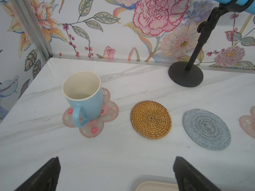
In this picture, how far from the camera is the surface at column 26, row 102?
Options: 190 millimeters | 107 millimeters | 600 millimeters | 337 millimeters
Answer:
337 millimeters
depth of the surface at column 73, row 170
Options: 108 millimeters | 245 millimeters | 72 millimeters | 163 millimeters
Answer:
245 millimeters
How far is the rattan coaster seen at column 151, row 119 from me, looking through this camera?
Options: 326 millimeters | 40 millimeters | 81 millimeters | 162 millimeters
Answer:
326 millimeters
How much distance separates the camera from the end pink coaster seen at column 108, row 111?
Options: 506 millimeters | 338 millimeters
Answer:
338 millimeters
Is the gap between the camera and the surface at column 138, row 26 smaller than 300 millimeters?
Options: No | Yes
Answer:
No
